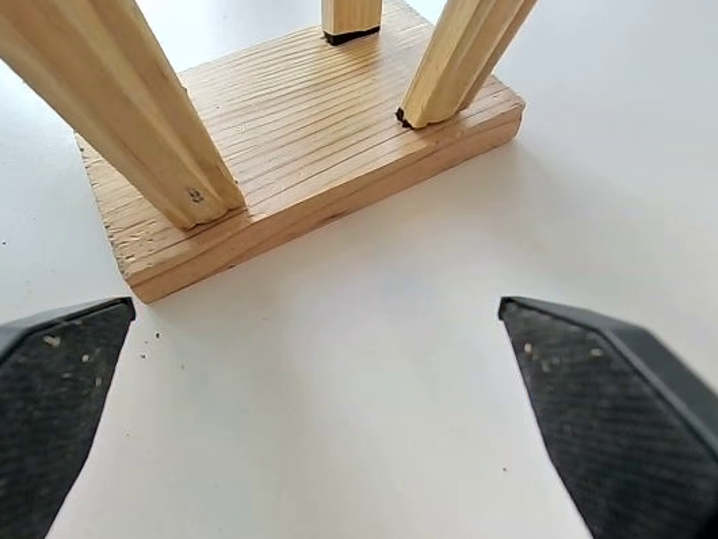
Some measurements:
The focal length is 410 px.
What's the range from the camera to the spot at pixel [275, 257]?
It's 208 millimetres away.

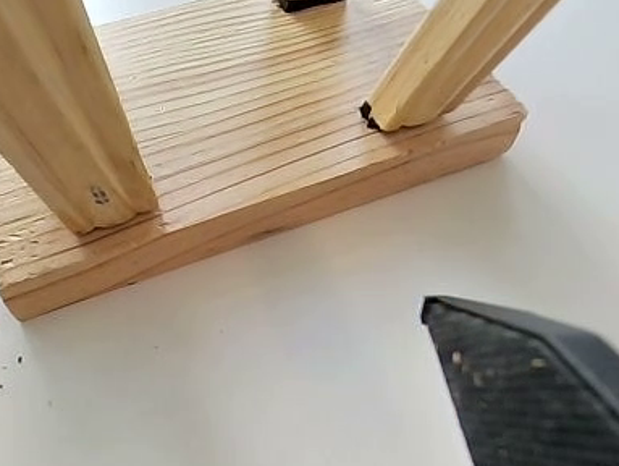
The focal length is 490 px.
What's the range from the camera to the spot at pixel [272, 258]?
It's 200 millimetres away.

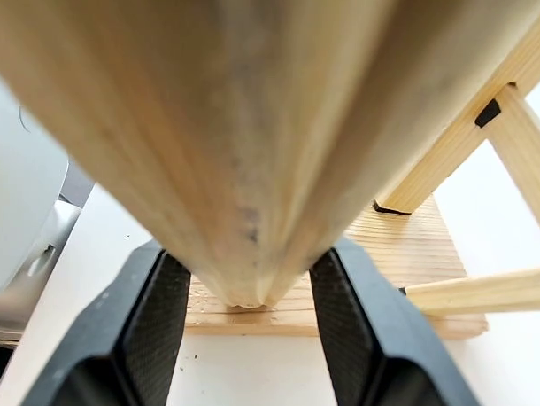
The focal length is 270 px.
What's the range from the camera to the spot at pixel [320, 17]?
It's 32 millimetres away.

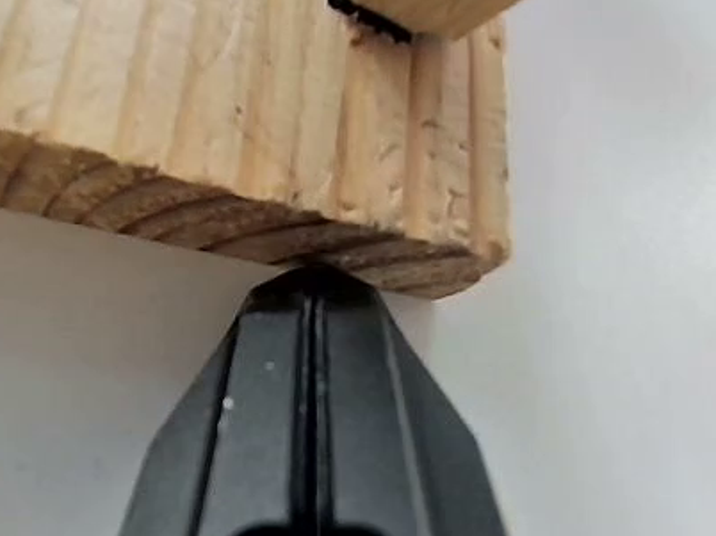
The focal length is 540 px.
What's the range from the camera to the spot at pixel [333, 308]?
It's 78 millimetres away.

